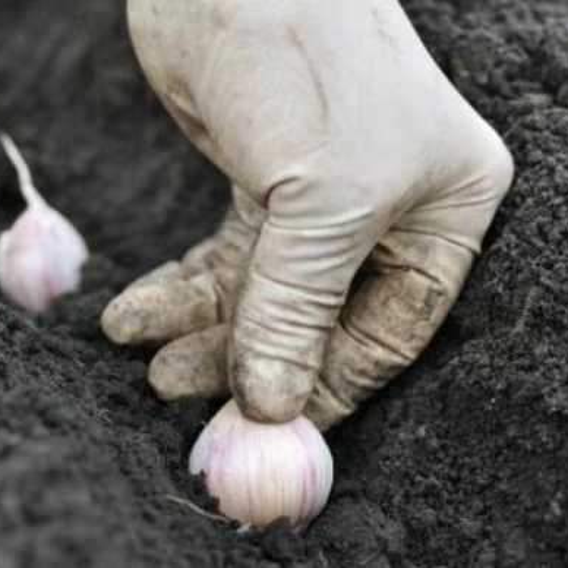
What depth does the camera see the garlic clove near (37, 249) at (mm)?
Approx. 494 mm
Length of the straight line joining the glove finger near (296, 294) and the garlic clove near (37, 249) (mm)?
Approx. 99 mm
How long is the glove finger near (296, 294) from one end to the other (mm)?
Approx. 59 mm
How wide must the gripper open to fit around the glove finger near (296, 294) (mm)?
Approx. 23 mm
